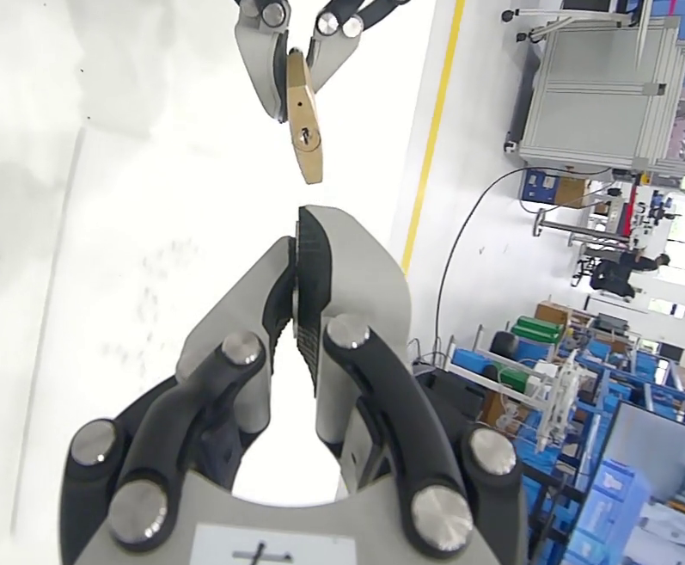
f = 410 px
Q1. How far does point column 544, row 148 sit from point column 511, row 257, in feet? Round it. Answer in JSON.
A1. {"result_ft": 4}

Q2. Compute the depth of point column 167, row 234 in camera coordinates. Measure in feet. Round it. Answer in JSON.
A2. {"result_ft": 1}

Q3. So how far is point column 648, row 205 from point column 167, row 234, in feet? Round it. Answer in JSON.
A3. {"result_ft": 20}

Q4. Tell me how far it is between point column 102, row 165 and point column 434, row 242. Measure in feet. Round it. Answer in JSON.
A4. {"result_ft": 8}

